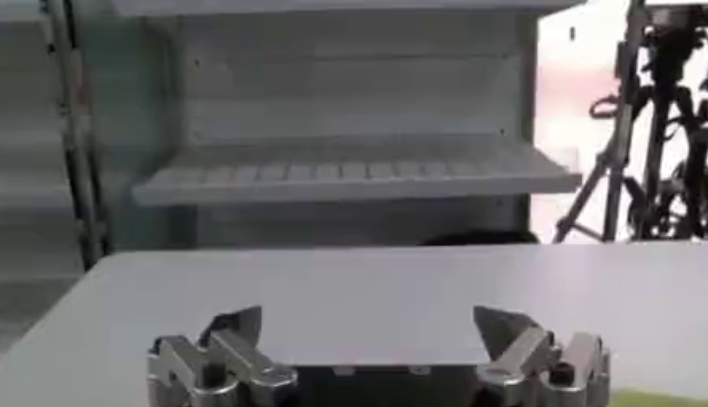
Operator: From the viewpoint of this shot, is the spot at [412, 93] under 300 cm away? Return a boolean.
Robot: true
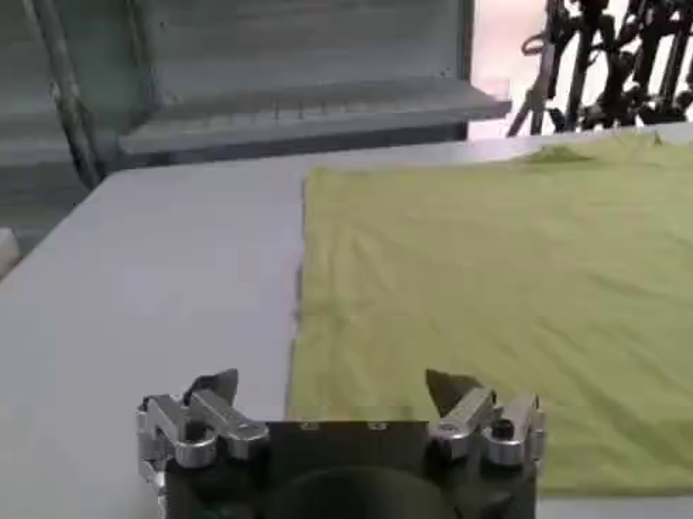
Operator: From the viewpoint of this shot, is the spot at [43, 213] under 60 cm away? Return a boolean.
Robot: false
